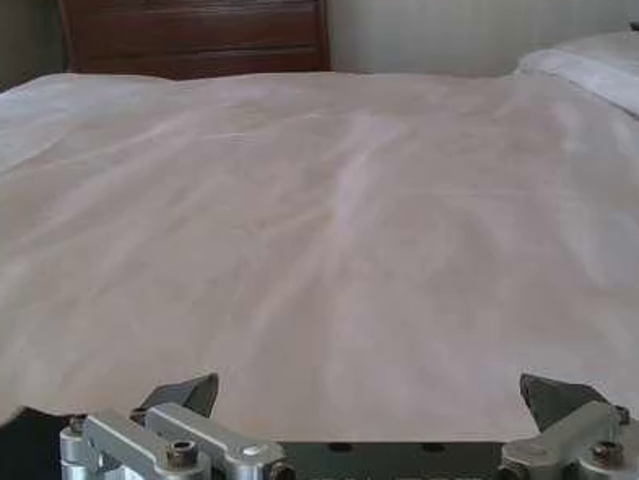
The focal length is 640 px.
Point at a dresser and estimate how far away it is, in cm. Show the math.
Location: (197, 12)
Endpoints: (62, 20), (323, 4)
Span in the image = √((323 − 62)² + (20 − 4)²) = 261 px
Physical span ≈ 108.7 cm
Distance from the camera = focal length × physical span ÷ span in the image = 640 × 108.7 ÷ 261 = 266.5 cm
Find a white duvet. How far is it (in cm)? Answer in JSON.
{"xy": [365, 248], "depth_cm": 50.4}
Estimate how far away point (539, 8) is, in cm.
302.9
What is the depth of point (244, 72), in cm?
270.4
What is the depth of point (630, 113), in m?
0.883
